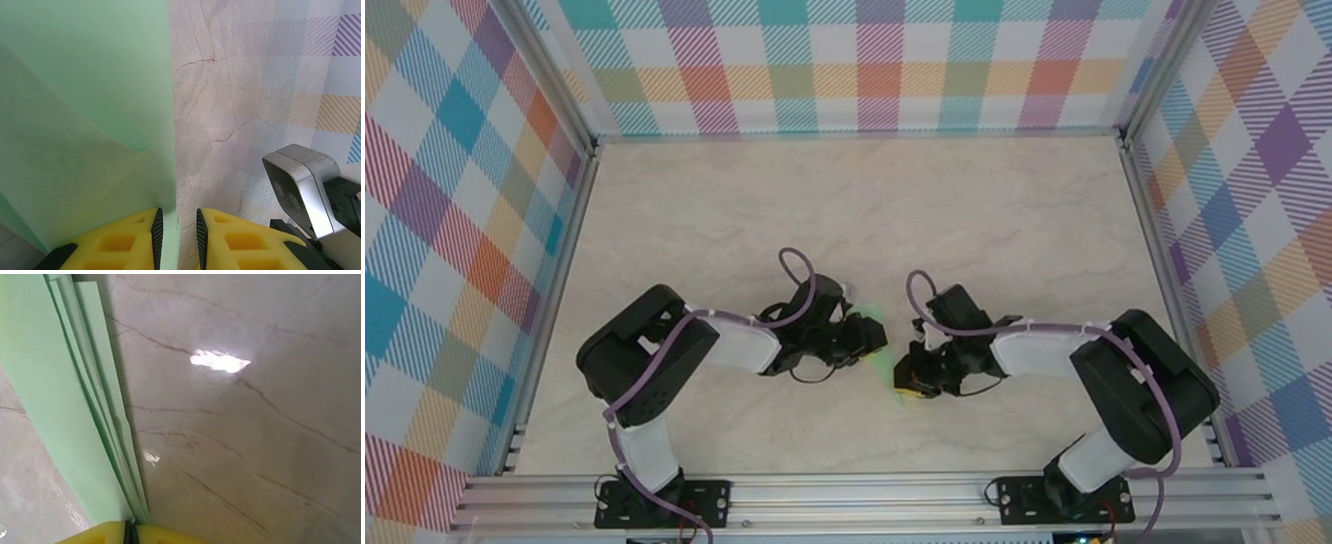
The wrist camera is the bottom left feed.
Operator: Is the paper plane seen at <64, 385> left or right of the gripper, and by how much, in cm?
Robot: 1.5 cm to the left
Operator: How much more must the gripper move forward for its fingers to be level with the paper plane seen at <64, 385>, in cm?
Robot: approximately 0.7 cm
